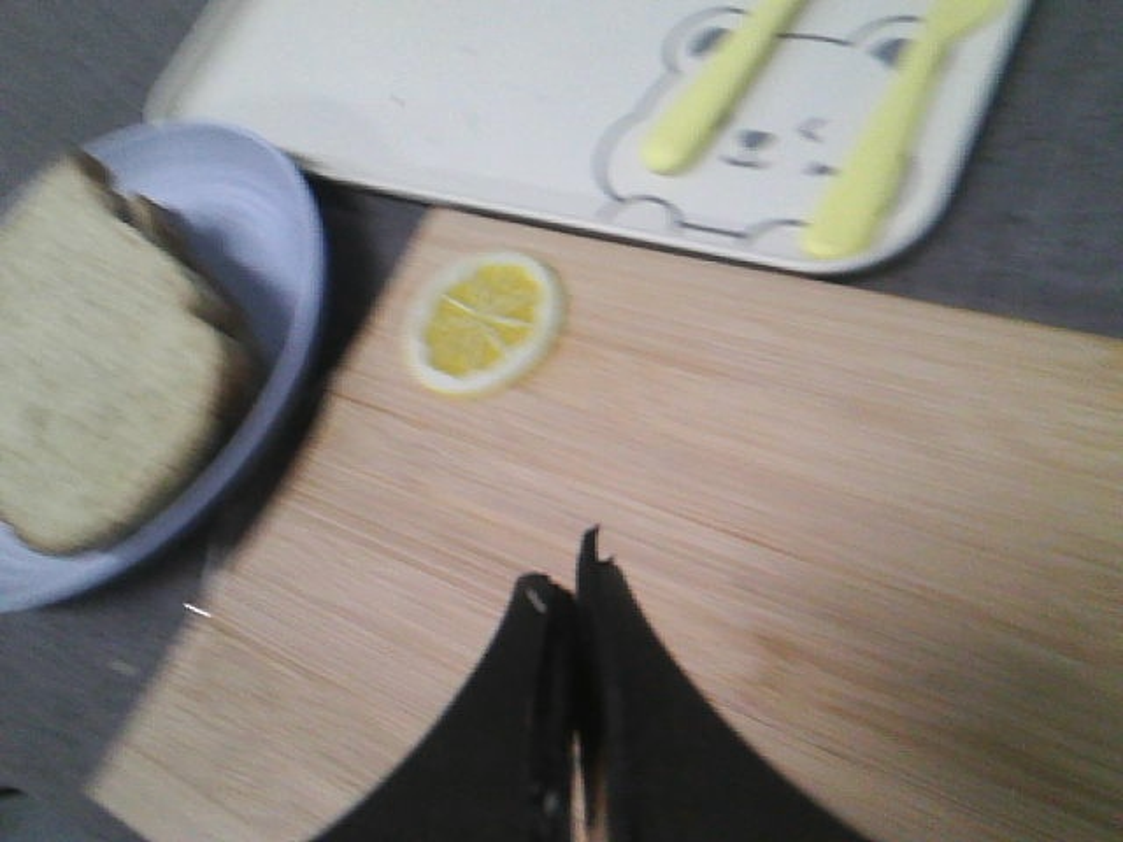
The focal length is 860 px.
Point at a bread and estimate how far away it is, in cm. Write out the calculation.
Location: (127, 372)
Opposite edges: (128, 200), (128, 532)
Span in pixels = 532 - 200 = 332 px
Actual span: about 13.2 cm
Distance = focal length * actual span / span in pixels = 860 * 13.2 / 332 = 34.2 cm
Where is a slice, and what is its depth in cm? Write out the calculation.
Location: (485, 323)
Opposite edges: (408, 361), (560, 285)
Span in pixels = sqrt((560 - 408)^2 + (361 - 285)^2) = 170 px
Actual span: about 6.1 cm
Distance = focal length * actual span / span in pixels = 860 * 6.1 / 170 = 30.9 cm
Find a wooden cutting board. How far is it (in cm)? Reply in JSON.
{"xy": [855, 492], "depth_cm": 24.4}
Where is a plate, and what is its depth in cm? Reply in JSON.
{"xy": [243, 202], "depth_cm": 38.2}
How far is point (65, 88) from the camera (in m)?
0.48
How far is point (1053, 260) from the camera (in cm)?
26.4
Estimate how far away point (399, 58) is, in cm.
39.2
